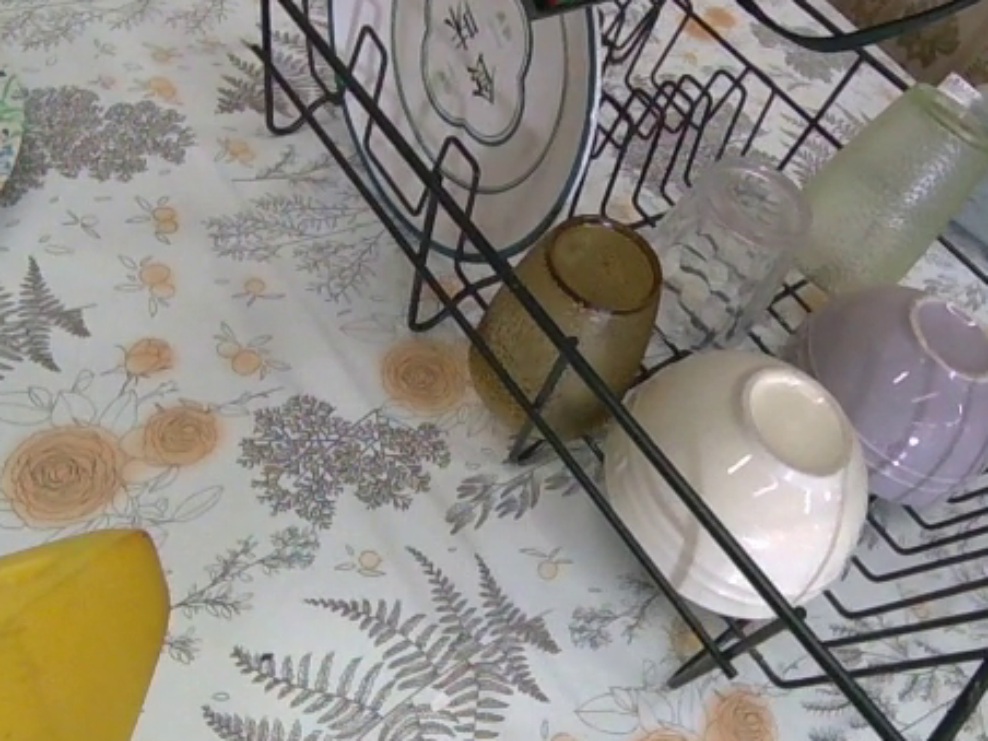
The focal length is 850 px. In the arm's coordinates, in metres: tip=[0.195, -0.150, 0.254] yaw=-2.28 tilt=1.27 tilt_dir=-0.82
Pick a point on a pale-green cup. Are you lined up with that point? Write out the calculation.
Pale-green cup: pixel (901, 184)
Where the gripper would land if lowered vertically: below the image
Error right in the image: about 0.221 m
Error up in the image: about 0.291 m
Image right, in the arm's axes = (cos(yaw), sin(yaw)) = (cos(-2.28), sin(-2.28)) = (-0.651, -0.759)
Image up, in the arm's axes = (-sin(yaw), cos(yaw)) = (0.759, -0.651)
Move = error right * image right + error up * image up = 0.221 * (-0.651, -0.759) + 0.291 * (0.759, -0.651) = (0.077, -0.357) m
Target = tip + move = (0.195, -0.150) + (0.077, -0.357) = (0.272, -0.507) m
Distance to move = sqrt(0.077^2 + (-0.357)^2) = 0.365 m
Lined up (within 0.02 m)? 0.365 >= 0.02, so no
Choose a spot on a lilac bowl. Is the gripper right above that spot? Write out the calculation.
Lilac bowl: pixel (912, 392)
Where the gripper would land if lowered vertically: below the image
Error right in the image: about 0.208 m
Error up in the image: about 0.177 m
Image right, in the arm's axes = (cos(yaw), sin(yaw)) = (cos(-2.28), sin(-2.28)) = (-0.651, -0.759)
Image up, in the arm's axes = (-sin(yaw), cos(yaw)) = (0.759, -0.651)
Move = error right * image right + error up * image up = 0.208 * (-0.651, -0.759) + 0.177 * (0.759, -0.651) = (-0.001, -0.273) m
Target = tip + move = (0.195, -0.150) + (-0.001, -0.273) = (0.194, -0.423) m
Distance to move = sqrt((-0.001)^2 + (-0.273)^2) = 0.273 m
Lined up (within 0.02 m)? 0.273 >= 0.02, so no
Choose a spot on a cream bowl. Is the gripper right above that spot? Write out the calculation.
Cream bowl: pixel (748, 471)
Where the gripper would land if lowered vertically: below the image
Error right in the image: about 0.122 m
Error up in the image: about 0.124 m
Image right, in the arm's axes = (cos(yaw), sin(yaw)) = (cos(-2.28), sin(-2.28)) = (-0.651, -0.759)
Image up, in the arm's axes = (-sin(yaw), cos(yaw)) = (0.759, -0.651)
Move = error right * image right + error up * image up = 0.122 * (-0.651, -0.759) + 0.124 * (0.759, -0.651) = (0.015, -0.173) m
Target = tip + move = (0.195, -0.150) + (0.015, -0.173) = (0.210, -0.323) m
Distance to move = sqrt(0.015^2 + (-0.173)^2) = 0.174 m
Lined up (within 0.02 m)? 0.174 >= 0.02, so no
